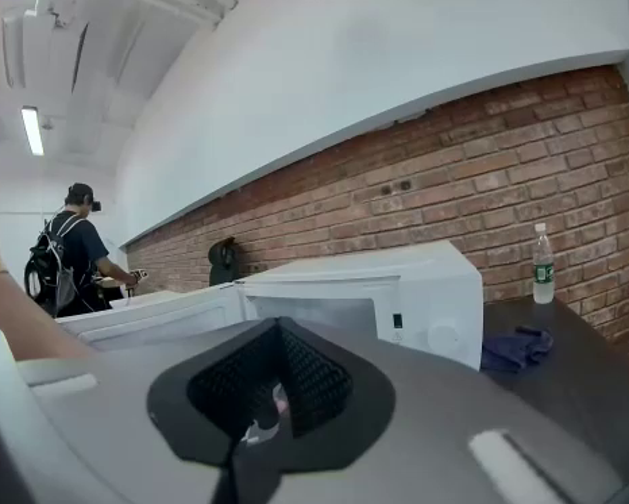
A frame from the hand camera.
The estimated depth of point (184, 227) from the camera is 148.8 centimetres.
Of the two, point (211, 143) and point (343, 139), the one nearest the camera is point (343, 139).
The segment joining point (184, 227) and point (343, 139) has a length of 146.1 centimetres.
